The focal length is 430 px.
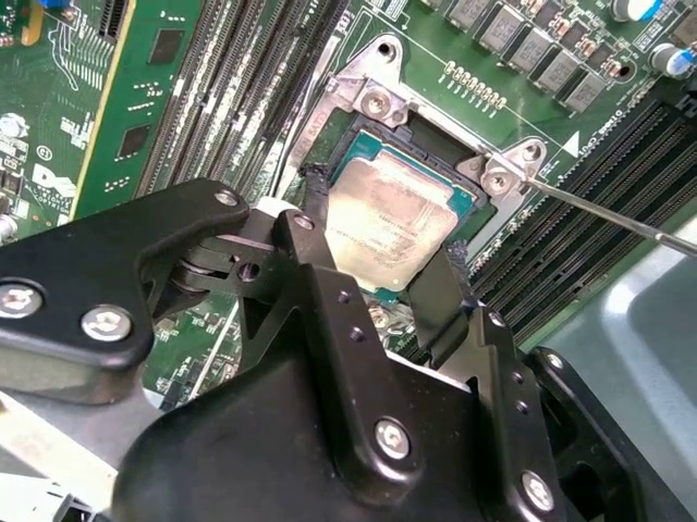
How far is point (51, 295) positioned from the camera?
6.1 centimetres

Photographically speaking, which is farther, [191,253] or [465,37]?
[465,37]

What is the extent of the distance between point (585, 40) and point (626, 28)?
0.036 feet

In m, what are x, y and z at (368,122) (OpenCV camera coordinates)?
(0.007, -0.042, 0.132)

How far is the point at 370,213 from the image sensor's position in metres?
0.142

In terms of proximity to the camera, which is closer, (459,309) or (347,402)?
(347,402)

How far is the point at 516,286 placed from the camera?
0.165 m

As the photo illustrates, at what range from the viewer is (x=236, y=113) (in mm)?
134

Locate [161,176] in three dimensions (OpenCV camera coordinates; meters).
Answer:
(-0.062, -0.028, 0.145)

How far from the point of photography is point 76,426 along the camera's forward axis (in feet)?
0.186

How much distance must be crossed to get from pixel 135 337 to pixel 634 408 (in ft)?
0.487

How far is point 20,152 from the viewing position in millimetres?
147

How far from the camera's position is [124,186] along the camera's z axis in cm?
13.7

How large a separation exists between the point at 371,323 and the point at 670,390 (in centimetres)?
11.1

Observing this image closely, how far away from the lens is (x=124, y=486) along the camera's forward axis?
0.165 feet

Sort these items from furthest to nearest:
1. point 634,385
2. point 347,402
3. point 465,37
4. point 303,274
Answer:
1. point 634,385
2. point 465,37
3. point 303,274
4. point 347,402

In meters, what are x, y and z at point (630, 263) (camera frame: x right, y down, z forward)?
(0.105, 0.002, 0.159)

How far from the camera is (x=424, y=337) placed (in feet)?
0.433

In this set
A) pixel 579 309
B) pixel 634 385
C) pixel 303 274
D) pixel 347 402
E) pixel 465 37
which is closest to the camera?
pixel 347 402

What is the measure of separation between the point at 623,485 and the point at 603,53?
0.111m

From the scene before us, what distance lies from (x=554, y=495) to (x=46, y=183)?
0.177m

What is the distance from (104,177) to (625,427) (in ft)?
0.580

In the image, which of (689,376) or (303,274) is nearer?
(303,274)
